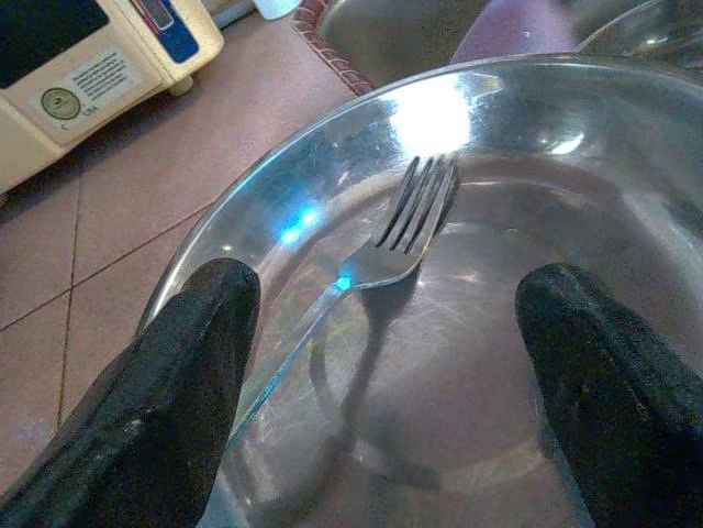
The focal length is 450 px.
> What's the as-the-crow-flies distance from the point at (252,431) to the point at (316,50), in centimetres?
23.4 cm
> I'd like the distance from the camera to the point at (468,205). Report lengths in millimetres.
158 mm
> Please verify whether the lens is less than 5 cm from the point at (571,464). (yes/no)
no
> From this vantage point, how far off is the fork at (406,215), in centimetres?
16.2 cm
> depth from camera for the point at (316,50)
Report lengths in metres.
0.276 m
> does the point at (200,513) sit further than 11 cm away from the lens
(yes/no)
no
